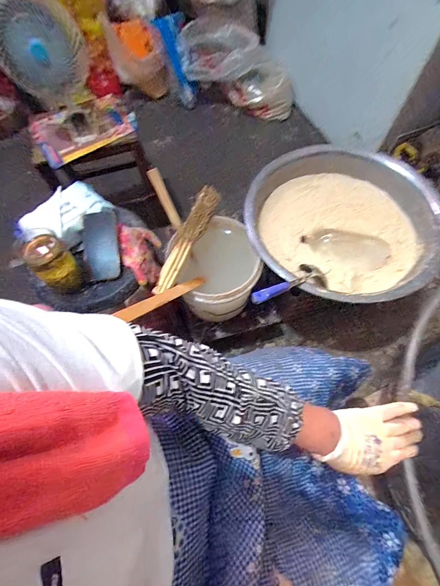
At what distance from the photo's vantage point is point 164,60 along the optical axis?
4.209 feet

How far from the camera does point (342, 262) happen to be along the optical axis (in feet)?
2.521

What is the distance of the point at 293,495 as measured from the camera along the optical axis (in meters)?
0.460

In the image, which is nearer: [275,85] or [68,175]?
[68,175]

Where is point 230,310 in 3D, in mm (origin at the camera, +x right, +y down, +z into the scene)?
(29, 49, 787)

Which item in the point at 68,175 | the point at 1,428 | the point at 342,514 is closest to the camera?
the point at 1,428

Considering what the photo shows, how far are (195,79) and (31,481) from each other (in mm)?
1849

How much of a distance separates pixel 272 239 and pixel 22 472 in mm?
743

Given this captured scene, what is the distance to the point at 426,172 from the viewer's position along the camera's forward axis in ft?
3.445

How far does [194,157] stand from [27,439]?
1922mm

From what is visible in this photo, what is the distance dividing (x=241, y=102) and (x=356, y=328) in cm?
128.0

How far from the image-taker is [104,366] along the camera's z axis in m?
0.228

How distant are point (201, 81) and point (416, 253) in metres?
1.482

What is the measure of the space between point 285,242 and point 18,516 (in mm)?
767

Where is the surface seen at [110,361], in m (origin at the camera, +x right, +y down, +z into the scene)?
(-0.096, 0.060, 0.237)

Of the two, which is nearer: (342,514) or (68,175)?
(342,514)

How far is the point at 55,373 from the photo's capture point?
197 millimetres

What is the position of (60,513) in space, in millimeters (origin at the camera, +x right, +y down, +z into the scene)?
(-92, 128, 157)

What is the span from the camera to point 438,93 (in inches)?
37.46

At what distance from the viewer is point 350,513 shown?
1.582 feet

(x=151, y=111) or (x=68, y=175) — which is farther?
(x=151, y=111)

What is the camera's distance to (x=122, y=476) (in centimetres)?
18.2

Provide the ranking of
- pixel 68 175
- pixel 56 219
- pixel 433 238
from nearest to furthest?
pixel 56 219
pixel 433 238
pixel 68 175
